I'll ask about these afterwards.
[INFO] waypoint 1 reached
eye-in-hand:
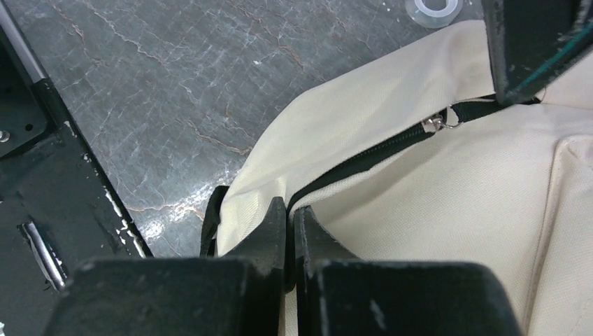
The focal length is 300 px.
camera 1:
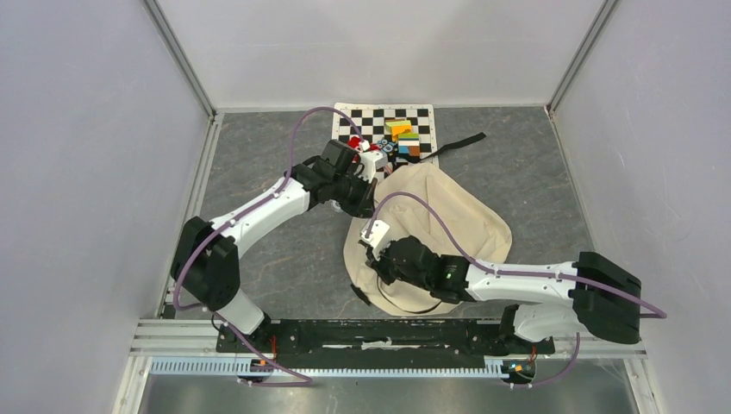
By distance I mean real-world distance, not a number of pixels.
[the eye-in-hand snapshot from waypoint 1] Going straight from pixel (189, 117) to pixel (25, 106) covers 13.6 centimetres.
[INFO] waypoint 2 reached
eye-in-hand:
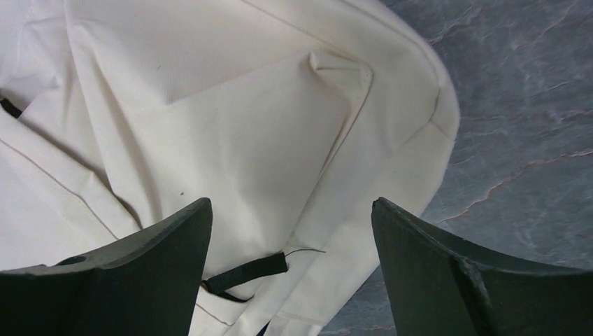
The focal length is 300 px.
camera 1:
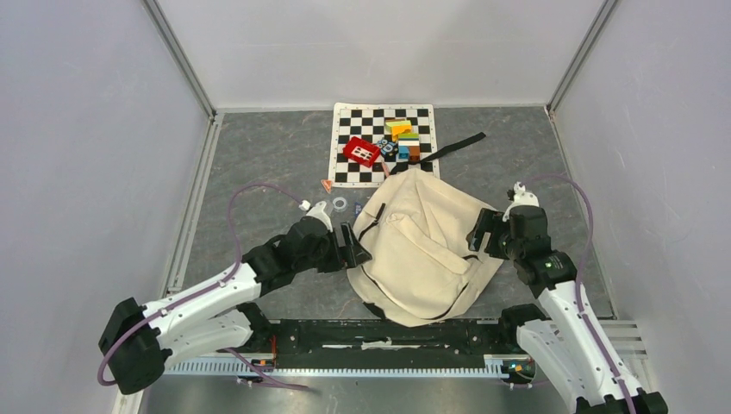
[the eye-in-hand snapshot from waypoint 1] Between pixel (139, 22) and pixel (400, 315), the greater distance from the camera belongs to pixel (139, 22).
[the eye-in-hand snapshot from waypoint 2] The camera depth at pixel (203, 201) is 13.7 centimetres.
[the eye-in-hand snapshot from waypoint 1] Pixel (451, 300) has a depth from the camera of 3.2 centimetres.
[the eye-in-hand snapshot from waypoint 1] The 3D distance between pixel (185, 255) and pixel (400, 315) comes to 23.8 centimetres.
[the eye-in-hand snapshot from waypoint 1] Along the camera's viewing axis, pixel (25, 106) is 25.3 centimetres out.
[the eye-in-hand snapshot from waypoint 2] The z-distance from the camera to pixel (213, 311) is 18.4 centimetres.
